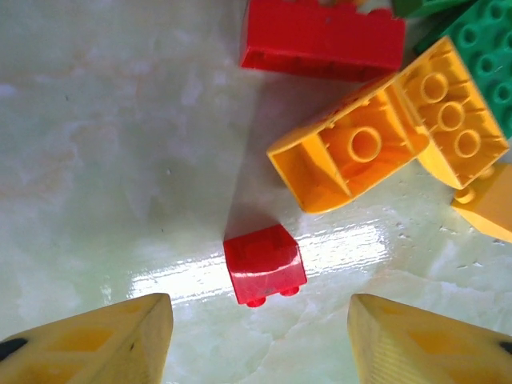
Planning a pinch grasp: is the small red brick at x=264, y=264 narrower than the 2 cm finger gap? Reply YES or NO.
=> NO.
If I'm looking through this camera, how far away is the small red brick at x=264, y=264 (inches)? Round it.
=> Approximately 5 in.
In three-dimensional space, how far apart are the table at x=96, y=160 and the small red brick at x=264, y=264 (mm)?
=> Approximately 90 mm.
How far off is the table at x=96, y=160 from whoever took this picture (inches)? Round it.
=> Approximately 6 in.
